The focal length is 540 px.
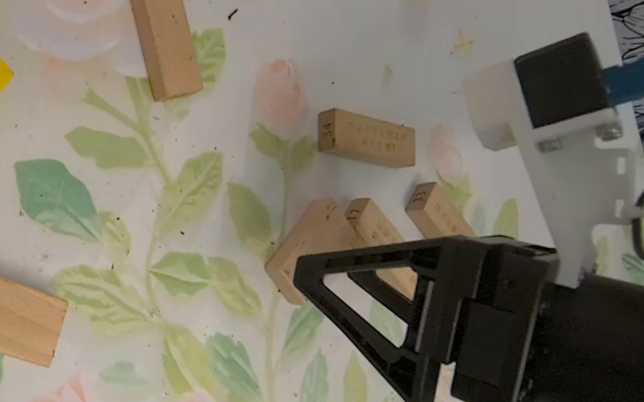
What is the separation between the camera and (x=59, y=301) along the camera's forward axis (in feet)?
0.733

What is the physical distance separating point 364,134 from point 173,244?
15.3 centimetres

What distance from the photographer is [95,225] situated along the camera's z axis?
0.254 m

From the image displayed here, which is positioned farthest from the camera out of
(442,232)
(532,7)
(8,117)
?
(532,7)

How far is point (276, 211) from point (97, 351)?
137 millimetres

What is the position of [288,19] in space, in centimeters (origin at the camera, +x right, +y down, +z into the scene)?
(-2.4, -11.0, 36.3)

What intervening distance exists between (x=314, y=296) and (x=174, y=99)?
123 millimetres

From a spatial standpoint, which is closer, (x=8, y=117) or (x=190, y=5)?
(x=8, y=117)

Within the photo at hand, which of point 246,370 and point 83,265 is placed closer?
point 83,265

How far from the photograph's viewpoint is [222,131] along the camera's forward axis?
12.46 inches

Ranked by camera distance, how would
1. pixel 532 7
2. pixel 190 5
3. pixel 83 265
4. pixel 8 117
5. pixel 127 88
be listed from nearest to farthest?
pixel 8 117 < pixel 83 265 < pixel 127 88 < pixel 190 5 < pixel 532 7

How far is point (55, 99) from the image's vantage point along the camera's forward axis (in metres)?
0.244

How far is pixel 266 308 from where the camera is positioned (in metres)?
0.328

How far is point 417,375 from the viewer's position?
0.840 ft

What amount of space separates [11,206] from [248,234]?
0.464 ft

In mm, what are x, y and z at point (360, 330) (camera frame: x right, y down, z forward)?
(14, 57, 273)

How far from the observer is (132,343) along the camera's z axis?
26.4cm

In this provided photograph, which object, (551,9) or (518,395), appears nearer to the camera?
(518,395)

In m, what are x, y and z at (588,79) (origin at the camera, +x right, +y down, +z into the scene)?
(0.097, -0.045, 0.261)

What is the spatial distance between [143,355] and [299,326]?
0.108 meters

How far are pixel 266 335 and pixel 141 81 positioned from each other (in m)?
0.156

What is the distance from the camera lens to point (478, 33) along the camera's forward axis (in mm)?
512

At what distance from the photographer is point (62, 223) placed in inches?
9.49
